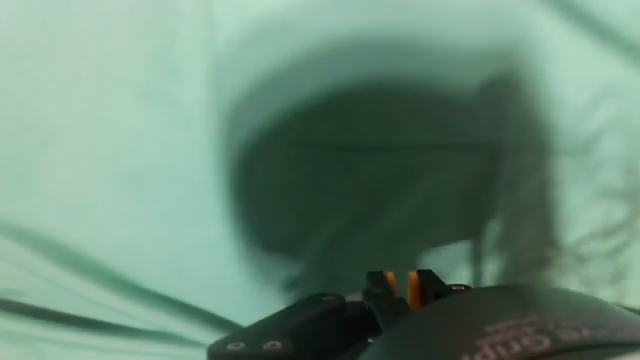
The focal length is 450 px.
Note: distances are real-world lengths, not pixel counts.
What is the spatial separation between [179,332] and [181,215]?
0.081 m

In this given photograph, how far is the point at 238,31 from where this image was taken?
0.255m

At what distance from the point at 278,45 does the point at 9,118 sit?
159 millimetres

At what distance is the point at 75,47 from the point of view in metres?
0.250

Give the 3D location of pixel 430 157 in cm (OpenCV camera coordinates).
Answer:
(6.6, -1.6, 28.5)

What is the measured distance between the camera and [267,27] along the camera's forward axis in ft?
0.839

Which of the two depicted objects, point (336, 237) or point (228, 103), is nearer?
point (228, 103)

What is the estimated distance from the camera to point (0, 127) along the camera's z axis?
0.259 meters

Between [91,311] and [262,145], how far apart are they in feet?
0.505

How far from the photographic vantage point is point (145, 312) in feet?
0.965

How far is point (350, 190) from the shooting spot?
28.7 centimetres

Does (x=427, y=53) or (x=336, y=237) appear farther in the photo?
(x=336, y=237)

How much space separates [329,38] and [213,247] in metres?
0.147

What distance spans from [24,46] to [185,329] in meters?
0.193

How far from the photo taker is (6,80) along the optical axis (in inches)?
9.92

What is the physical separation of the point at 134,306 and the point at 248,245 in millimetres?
83

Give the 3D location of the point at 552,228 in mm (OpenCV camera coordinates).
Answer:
(153, 31, 307)

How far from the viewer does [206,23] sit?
0.252 meters

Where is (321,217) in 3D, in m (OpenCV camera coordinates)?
(-0.003, 0.023, 0.290)

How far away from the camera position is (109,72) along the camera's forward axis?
256 mm
